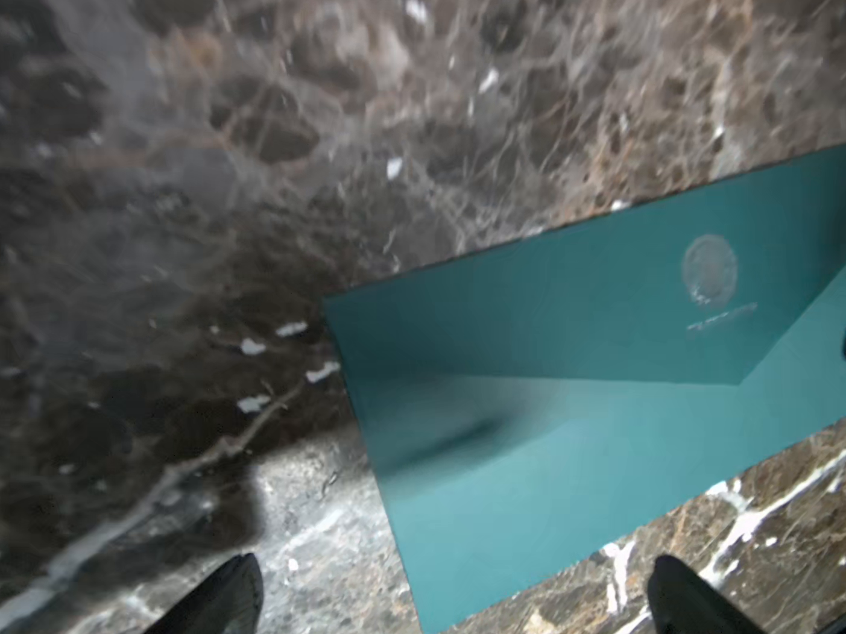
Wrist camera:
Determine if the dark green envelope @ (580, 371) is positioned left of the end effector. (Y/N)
N
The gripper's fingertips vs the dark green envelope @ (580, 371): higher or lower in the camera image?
lower
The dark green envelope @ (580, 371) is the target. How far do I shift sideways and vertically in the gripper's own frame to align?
1.7 inches right / 1.0 inches up
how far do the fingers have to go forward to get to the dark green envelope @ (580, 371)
~1.8 inches
